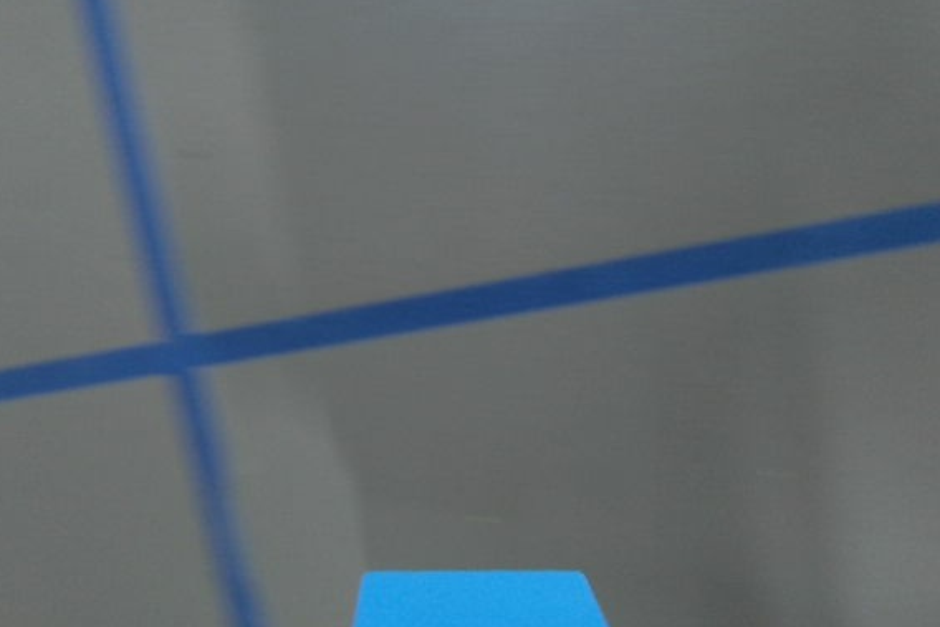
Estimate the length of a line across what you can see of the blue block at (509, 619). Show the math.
Actual size ≈ 4.4 cm
Endpoints: (356, 619), (603, 619)
Size in the image = 603 − 356 = 247 px
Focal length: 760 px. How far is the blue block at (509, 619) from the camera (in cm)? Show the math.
Distance from the camera = focal length × actual size ÷ size in the image = 760 × 4.4 ÷ 247 = 13.5 cm
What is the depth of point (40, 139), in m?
0.243
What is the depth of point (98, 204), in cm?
24.0
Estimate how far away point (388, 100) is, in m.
0.220
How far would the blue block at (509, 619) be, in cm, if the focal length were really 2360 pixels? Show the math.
Distance from the camera = focal length × actual size ÷ size in the image = 2360 × 4.4 ÷ 247 = 42.0 cm
